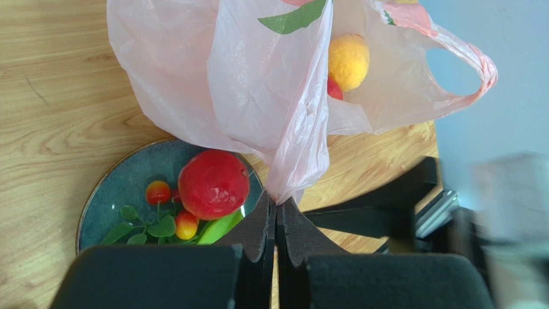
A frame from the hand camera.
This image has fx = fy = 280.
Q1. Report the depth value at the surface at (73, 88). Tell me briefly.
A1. Depth: 27.5cm.

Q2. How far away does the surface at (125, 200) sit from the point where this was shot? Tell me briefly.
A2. About 29.3cm.

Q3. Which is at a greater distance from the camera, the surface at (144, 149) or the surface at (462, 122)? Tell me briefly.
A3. The surface at (462, 122).

